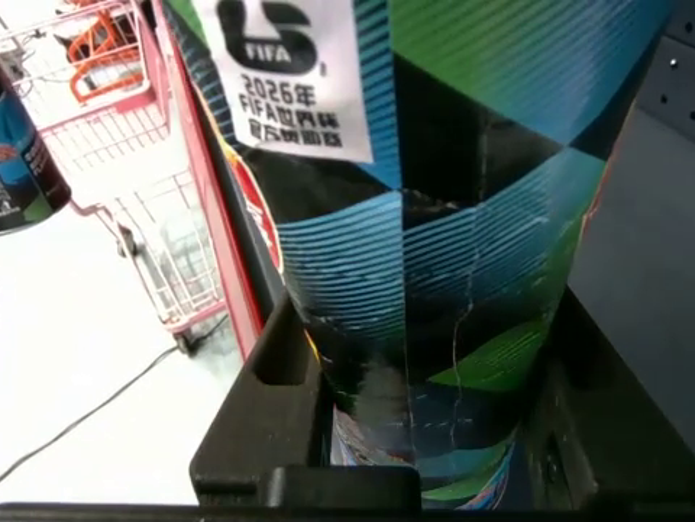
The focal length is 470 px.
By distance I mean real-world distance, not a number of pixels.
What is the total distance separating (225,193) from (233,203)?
15 mm

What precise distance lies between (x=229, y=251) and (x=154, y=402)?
3.642 feet

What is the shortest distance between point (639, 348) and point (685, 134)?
18.6cm

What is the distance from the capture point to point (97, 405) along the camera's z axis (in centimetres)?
129.0

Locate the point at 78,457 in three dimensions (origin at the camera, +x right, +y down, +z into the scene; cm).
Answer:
(-65.8, 48.5, 121.5)

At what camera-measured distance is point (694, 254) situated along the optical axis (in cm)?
23.9

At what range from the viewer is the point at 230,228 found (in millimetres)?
309

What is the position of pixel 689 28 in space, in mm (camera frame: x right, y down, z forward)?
(218, -149, 286)

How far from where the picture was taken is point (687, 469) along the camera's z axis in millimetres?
64

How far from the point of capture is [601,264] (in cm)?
24.4

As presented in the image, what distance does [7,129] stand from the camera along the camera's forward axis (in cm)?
30.2

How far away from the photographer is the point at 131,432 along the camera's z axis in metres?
1.225

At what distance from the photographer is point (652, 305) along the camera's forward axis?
22.3cm

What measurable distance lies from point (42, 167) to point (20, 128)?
1.02 inches

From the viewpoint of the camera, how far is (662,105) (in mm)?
317

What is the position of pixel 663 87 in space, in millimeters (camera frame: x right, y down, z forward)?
(220, -120, 313)
